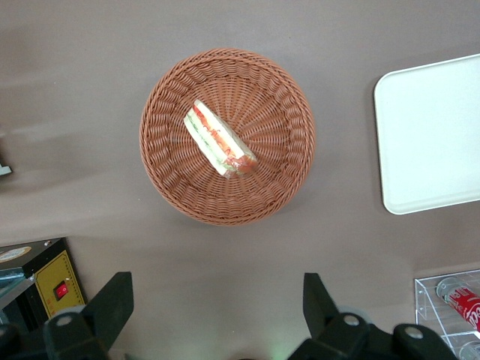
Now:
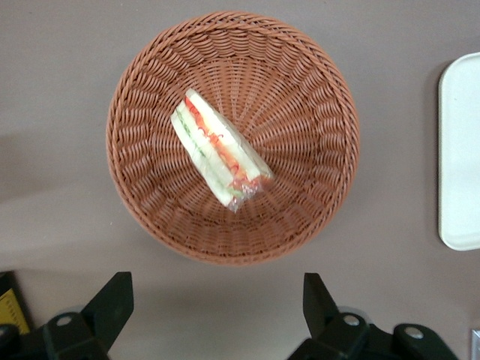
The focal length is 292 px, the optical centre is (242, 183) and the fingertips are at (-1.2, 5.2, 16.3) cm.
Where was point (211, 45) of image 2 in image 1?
[211, 69]
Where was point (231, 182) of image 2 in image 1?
[225, 160]
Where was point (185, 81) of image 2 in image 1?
[193, 94]
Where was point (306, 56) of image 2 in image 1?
[275, 76]
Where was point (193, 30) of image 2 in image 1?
[199, 61]
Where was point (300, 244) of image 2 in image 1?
[277, 208]
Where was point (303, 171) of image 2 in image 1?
[279, 157]
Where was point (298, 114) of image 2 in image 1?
[274, 115]
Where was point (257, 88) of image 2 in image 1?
[244, 98]
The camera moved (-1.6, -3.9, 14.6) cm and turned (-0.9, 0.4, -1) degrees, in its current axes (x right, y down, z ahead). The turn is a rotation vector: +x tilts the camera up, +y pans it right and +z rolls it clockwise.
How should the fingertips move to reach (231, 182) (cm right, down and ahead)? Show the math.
In image 1: (225, 160)
Lens distortion: small
Corrected for the turn = (225, 160) rotated by (0.9, -0.4, 1) degrees = (223, 155)
Shift in y = 155 - 182 = -27 px
Pixels from centre = 155 - 183 = -28 px
Depth = (focal length * move down - pixels from centre * move ahead) / shift = (292 * (-3.9) - (-28) * 14.6) / (-27) = (-1138.8 - (-408.8)) / (-27) = -730 / (-27) = 27.0 cm
Right of the camera = (x - centre x) * depth / focal length = (231 - 242) * 27.0 / 292 = -1.0 cm
Down from the camera = (y - centre y) * depth / focal length = (182 - 183) * 27.0 / 292 = -0.1 cm
Offset = (right, down, depth) - fingertips = (-1.0, -0.1, 27.0) - (-1.2, 5.2, 16.3) = (0.2, -5.3, 10.7) cm
Between the fingers? no
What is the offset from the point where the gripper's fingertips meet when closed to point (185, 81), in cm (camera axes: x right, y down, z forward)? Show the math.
In image 1: (193, 94)
Lens distortion: small
Corrected for the turn = (193, 94) rotated by (0.9, -0.4, 1) degrees = (192, 88)
Shift in x = 192 - 185 = 7 px, too small to triangulate
Depth by eye ~ 35.6 cm
Right of the camera ~ -6.9 cm
Down from the camera ~ -12.6 cm
Offset = (right, down, depth) - fingertips = (-6.9, -12.6, 35.6) - (-1.2, 5.2, 16.3) = (-5.7, -17.8, 19.3) cm
Between the fingers? no
